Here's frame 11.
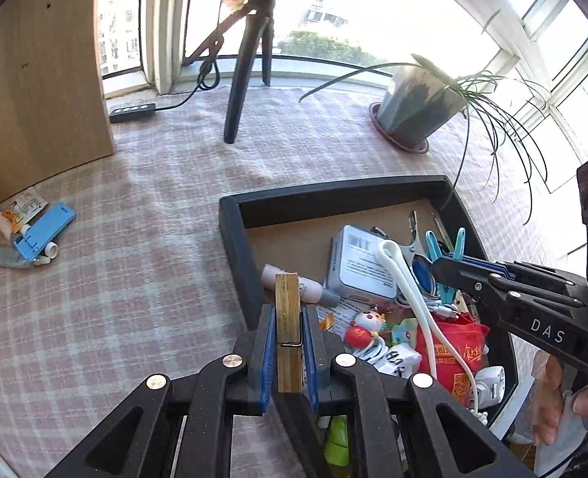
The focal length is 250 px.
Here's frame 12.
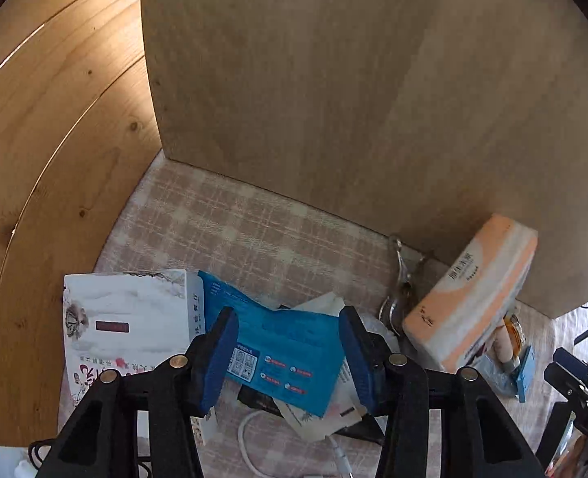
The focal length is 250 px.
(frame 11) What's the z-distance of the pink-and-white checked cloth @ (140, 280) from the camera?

18.9 centimeters

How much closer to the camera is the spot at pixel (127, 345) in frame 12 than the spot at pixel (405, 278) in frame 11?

8.0 centimeters

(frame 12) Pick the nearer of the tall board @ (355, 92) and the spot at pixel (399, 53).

the spot at pixel (399, 53)

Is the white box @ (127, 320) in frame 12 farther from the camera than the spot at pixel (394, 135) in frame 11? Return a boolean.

false

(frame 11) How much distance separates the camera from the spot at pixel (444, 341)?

18.5 centimeters

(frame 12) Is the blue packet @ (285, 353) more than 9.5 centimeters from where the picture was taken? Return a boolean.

true

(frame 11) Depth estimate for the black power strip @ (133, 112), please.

24.1 centimeters

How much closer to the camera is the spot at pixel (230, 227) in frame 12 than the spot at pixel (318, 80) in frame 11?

19.7 centimeters

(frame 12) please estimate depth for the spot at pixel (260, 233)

20.3 centimeters

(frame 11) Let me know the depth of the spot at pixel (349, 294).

21.3 centimeters

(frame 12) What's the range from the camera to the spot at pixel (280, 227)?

20.7 centimeters

